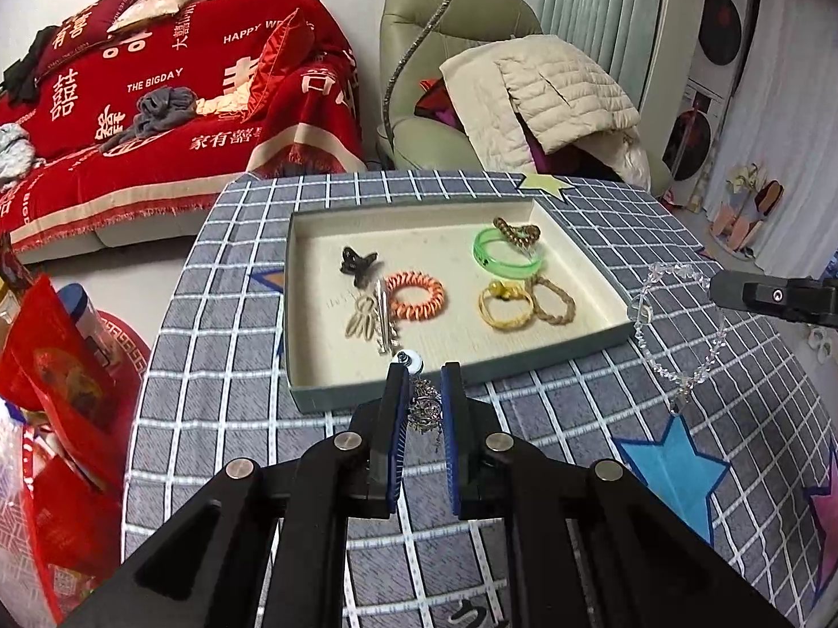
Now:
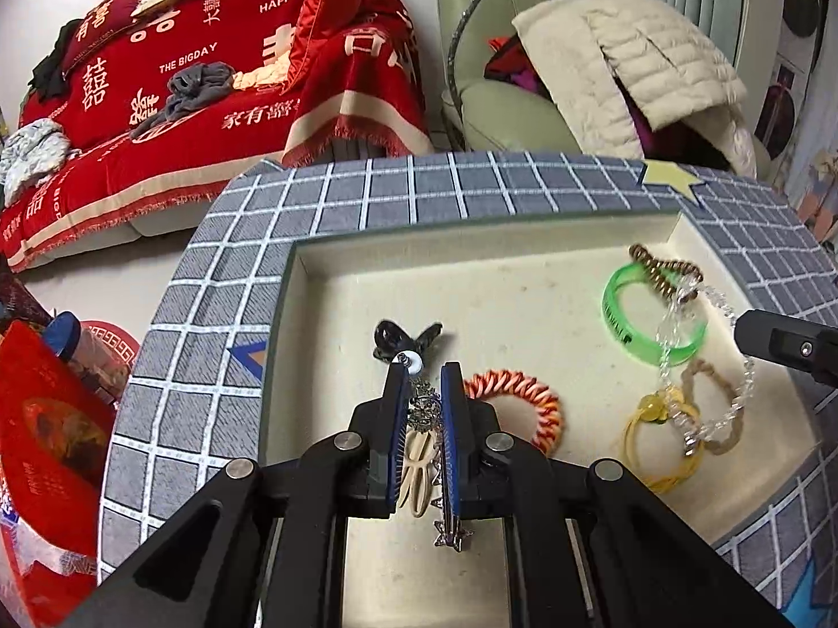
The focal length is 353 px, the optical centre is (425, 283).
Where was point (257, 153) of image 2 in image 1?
[221, 172]
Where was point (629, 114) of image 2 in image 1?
[526, 141]
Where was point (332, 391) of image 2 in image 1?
[316, 288]
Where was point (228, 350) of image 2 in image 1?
[248, 275]
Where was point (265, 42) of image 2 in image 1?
[226, 72]
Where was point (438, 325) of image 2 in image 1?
[375, 253]
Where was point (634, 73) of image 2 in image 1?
[532, 109]
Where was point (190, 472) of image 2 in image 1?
[225, 339]
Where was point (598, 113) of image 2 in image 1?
[501, 141]
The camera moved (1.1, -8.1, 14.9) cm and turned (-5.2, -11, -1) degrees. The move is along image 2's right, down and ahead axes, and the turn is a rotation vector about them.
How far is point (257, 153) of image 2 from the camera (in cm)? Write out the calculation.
In image 1: (221, 172)
Lens distortion: too large to triangulate
Depth by eye ~ 77.0 cm
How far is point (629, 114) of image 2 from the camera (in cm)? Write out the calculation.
In image 1: (526, 141)
Lens distortion: too large to triangulate
Depth by eye ~ 47.3 cm
